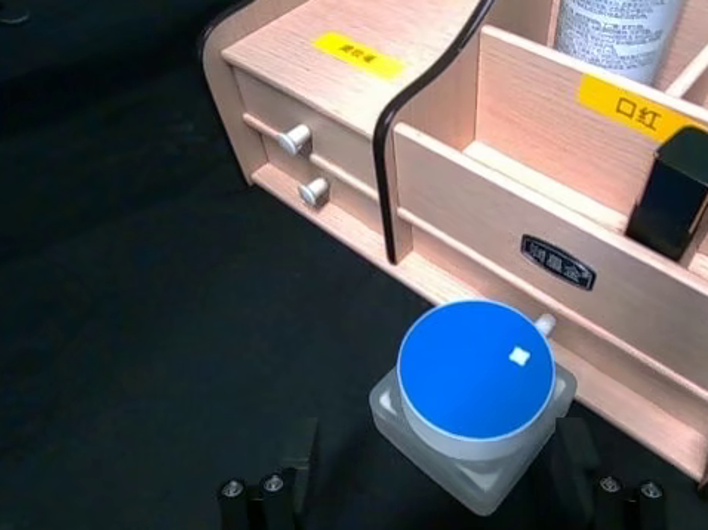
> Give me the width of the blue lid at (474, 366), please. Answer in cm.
5.2 centimeters
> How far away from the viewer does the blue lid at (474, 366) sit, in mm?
The camera is 198 millimeters from the blue lid at (474, 366).
